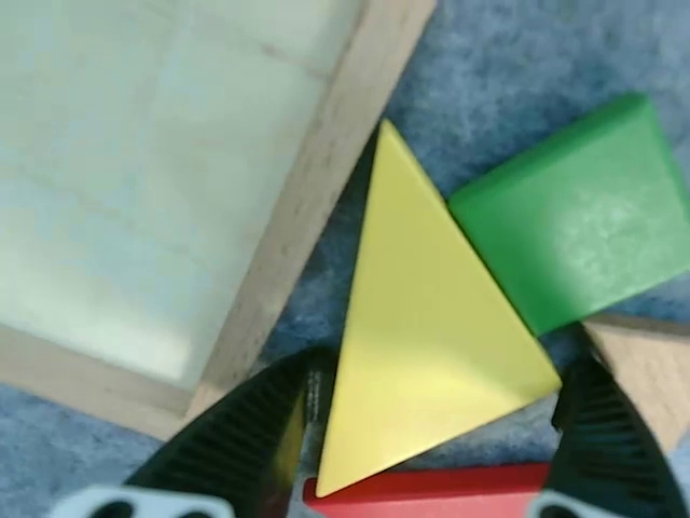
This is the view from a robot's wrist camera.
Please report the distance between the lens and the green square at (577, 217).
0.086 meters
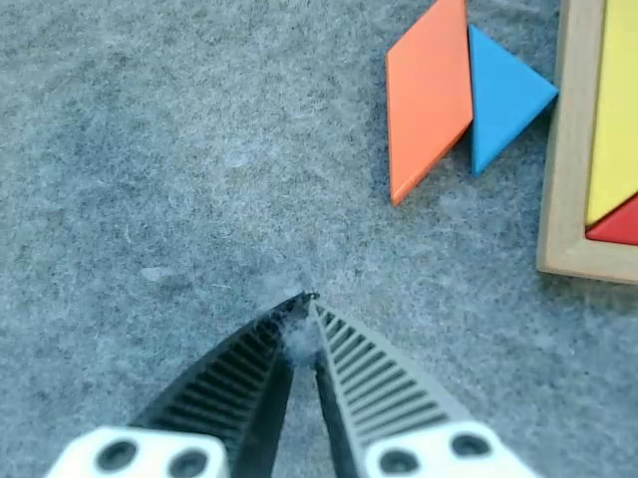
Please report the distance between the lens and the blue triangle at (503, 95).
0.132 meters
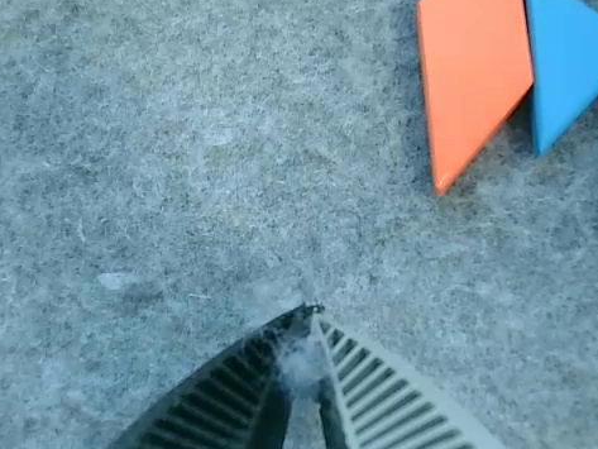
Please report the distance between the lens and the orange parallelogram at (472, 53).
0.134 meters
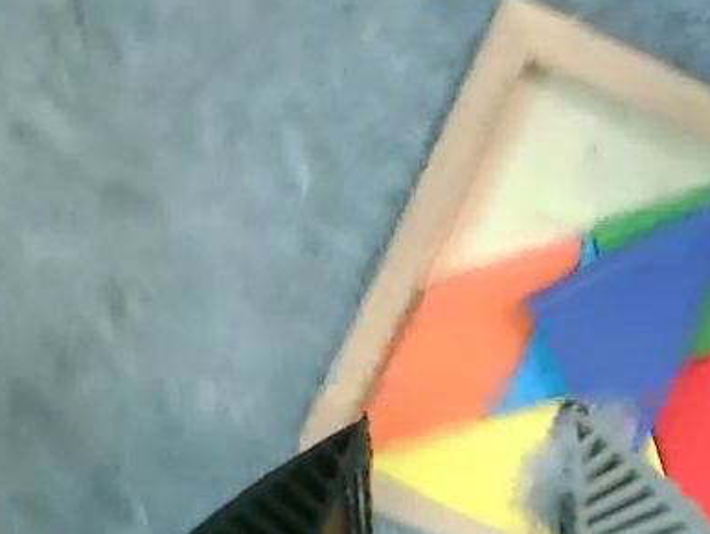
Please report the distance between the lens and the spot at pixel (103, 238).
0.205 meters
